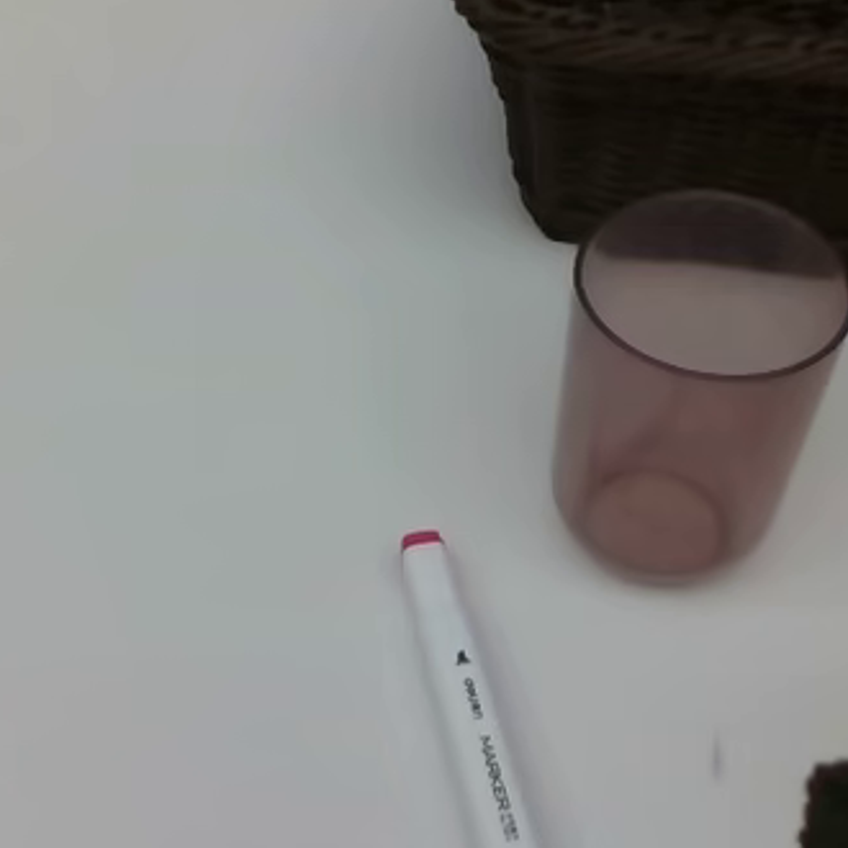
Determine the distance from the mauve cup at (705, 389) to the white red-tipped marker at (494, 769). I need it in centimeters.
9.9
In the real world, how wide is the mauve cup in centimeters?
5.9
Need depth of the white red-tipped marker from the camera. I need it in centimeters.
36.1
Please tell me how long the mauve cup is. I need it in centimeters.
10.0
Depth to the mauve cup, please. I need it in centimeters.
34.3
